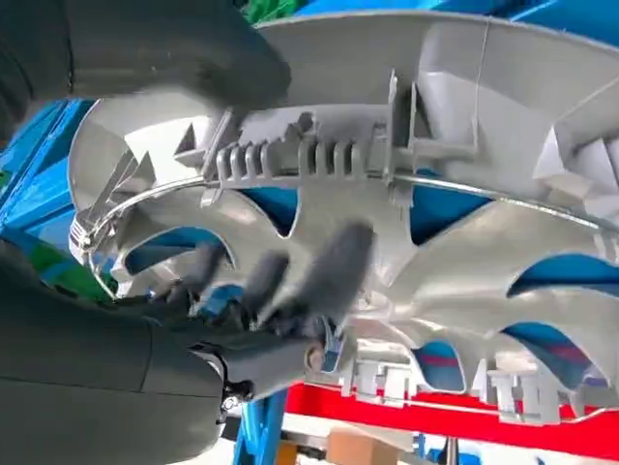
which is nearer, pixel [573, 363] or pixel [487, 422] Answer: Pixel [573, 363]
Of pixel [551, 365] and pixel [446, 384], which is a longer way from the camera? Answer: Pixel [446, 384]
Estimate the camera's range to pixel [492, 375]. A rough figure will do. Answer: 34 cm
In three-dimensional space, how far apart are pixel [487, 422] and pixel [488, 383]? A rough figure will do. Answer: 14 cm
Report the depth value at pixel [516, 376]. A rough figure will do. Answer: 32 cm
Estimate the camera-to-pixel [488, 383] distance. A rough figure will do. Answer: 34 cm
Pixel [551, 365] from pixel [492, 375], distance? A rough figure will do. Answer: 5 cm
